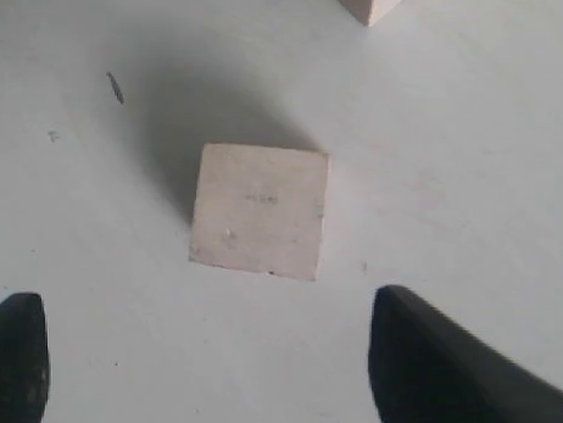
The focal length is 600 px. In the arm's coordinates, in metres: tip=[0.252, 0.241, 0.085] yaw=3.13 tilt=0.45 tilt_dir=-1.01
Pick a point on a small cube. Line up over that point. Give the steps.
Small cube: at (258, 215)
Going straight down, the gripper lands at: (255, 283)
Error right in the picture ~ 0.001 m
Error up in the picture ~ 0.020 m
Picture right, in the arm's axes = (cos(yaw), sin(yaw)) = (cos(3.13), sin(3.13)) = (-1.000, 0.012)
Picture up, in the arm's axes = (-sin(yaw), cos(yaw)) = (-0.012, -1.000)
Move = error right * picture right + error up * picture up = 0.001 * (-1.000, 0.012) + 0.020 * (-0.012, -1.000) = (-0.001, -0.020) m
Target = tip + move = (0.252, 0.241) + (-0.001, -0.020) = (0.251, 0.221) m
Distance to move = sqrt((-0.001)**2 + (-0.020)**2) = 0.02002 m
Lined up before moving (within 0.02 m)? 0.02002 >= 0.02, so no
